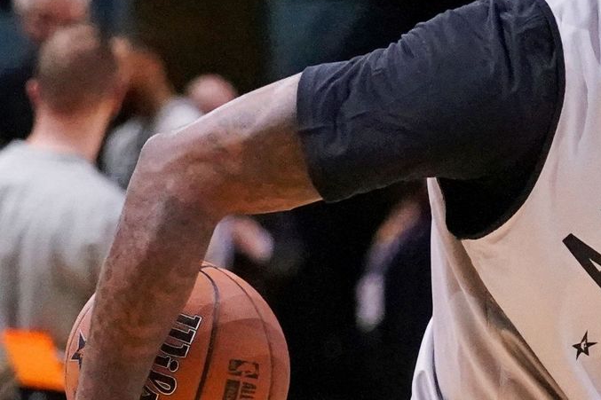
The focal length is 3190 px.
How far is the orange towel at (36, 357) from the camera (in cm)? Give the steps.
Edges: (0, 333), (64, 391)
True span: about 21.4 cm
Span in pixels = sqrt((64 - 0)^2 + (391 - 333)^2) = 86 px
Depth = focal length * true span / span in pixels = 3190 * 21.4 / 86 = 793.8 cm
